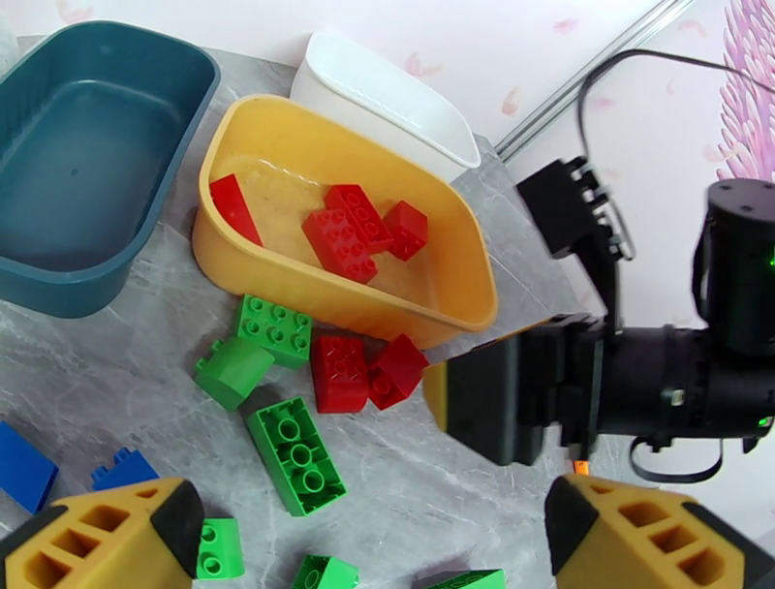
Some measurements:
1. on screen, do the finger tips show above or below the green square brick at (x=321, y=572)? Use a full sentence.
The finger tips appear above the green square brick at (x=321, y=572) in the picture.
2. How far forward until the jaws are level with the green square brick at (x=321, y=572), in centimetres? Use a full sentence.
Counting only the direction the gripper points, the green square brick at (x=321, y=572) is ahead of the jaw tips by 3.7 cm.
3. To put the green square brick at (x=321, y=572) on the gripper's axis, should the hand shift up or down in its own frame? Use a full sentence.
For pointing at the green square brick at (x=321, y=572), the required vertical shift in the end effector's frame is down.
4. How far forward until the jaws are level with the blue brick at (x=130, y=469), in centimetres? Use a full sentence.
Counting only the direction the gripper points, the blue brick at (x=130, y=469) is ahead of the jaw tips by 3.8 cm.
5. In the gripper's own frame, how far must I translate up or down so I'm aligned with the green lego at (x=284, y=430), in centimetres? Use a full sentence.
The TCP, moving up or down in the gripper frame to center on the green lego at (x=284, y=430), needs to go 8.4 cm down.
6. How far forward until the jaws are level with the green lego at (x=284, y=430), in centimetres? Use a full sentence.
Counting only the direction the gripper points, the green lego at (x=284, y=430) is ahead of the jaw tips by 10.8 cm.
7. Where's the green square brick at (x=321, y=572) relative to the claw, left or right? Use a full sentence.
Relative to the end effector, the green square brick at (x=321, y=572) falls on the left.
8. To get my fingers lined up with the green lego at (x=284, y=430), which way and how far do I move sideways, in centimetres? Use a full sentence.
To be in line with the green lego at (x=284, y=430), the fingertips should slide 5.5 cm left.
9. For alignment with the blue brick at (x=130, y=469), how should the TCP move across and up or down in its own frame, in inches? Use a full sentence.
Aligning the claw with the blue brick at (x=130, y=469) in the end effector's frame takes 4.5 in left and 1.9 in down.
